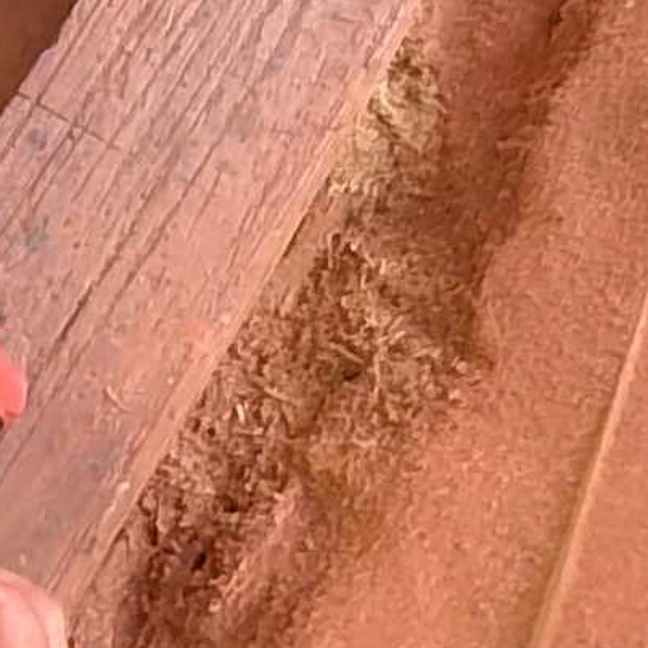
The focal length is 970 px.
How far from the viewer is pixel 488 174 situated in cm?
79.0

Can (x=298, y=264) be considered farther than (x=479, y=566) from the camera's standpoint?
Yes

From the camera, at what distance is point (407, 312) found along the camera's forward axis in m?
0.776

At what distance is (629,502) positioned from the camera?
0.716 metres

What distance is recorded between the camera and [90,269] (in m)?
0.609

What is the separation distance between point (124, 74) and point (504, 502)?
0.406 metres

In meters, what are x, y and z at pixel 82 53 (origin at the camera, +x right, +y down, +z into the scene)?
(-0.162, -0.181, 0.621)

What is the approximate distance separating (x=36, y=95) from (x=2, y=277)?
0.123 m

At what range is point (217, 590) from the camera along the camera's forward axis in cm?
73.8

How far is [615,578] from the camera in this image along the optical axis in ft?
2.332

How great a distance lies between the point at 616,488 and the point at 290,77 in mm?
369

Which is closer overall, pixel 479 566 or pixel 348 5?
pixel 348 5

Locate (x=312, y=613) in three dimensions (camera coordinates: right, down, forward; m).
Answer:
(-0.010, 0.201, 0.710)

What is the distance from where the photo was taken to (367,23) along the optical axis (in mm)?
653

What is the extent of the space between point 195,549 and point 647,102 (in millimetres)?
491

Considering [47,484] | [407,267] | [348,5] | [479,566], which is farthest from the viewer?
[407,267]

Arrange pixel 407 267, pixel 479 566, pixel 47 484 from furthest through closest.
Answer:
1. pixel 407 267
2. pixel 479 566
3. pixel 47 484

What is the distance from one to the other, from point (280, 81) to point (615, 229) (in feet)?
0.919

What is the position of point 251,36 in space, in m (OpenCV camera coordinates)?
(-0.050, -0.198, 0.643)

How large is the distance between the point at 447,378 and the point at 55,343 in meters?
0.305

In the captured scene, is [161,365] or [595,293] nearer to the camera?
[161,365]

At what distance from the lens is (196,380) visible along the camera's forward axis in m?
0.616

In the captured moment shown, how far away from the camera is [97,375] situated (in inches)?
23.65
